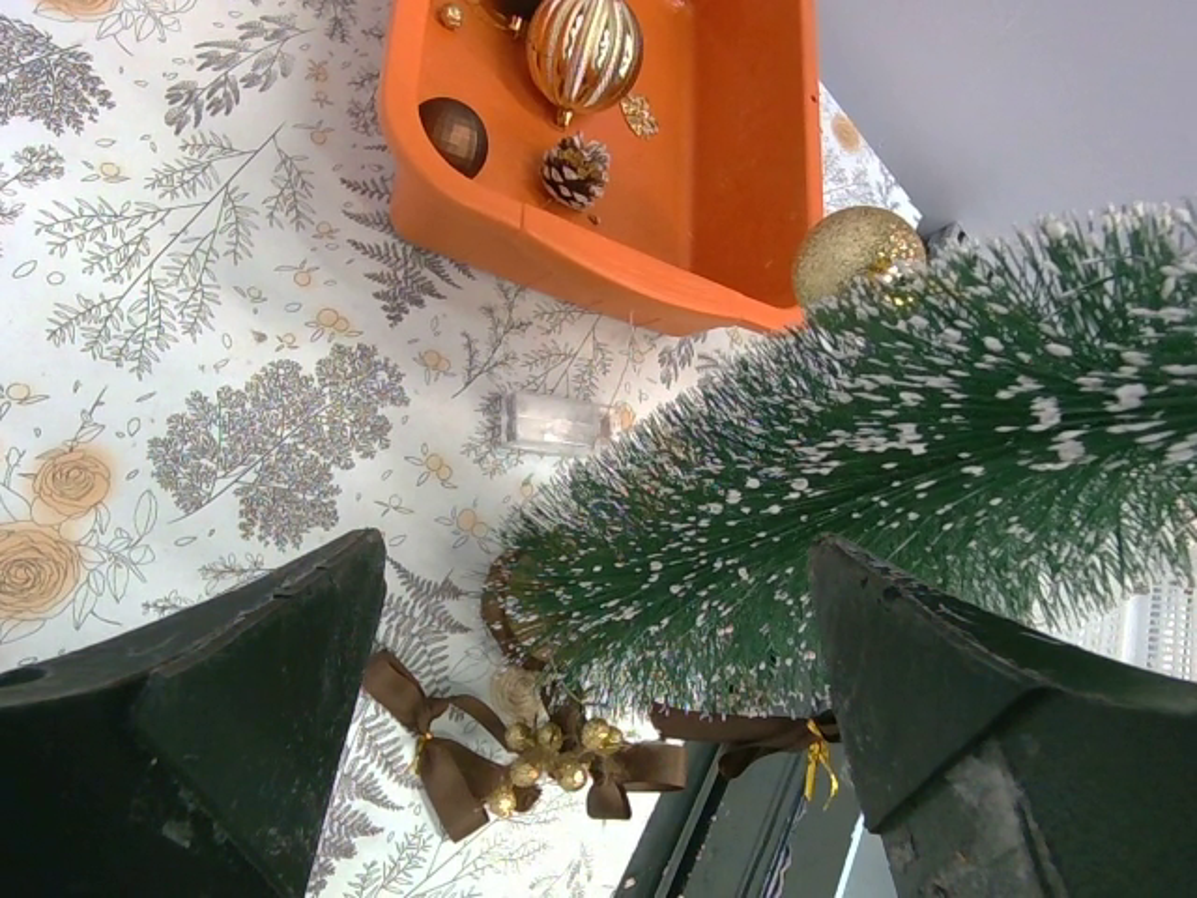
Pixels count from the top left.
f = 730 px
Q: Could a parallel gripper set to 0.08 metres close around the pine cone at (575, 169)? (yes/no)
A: yes
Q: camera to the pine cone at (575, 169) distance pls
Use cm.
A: Approximately 45 centimetres.
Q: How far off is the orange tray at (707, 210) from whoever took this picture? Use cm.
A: It's roughly 54 centimetres from the lens.
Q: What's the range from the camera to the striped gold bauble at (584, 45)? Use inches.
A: Looks like 18 inches.
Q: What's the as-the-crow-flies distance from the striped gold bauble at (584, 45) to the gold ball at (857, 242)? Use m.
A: Somewhere around 0.32 metres.
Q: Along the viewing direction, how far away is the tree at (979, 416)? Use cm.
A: Depth: 14 centimetres.
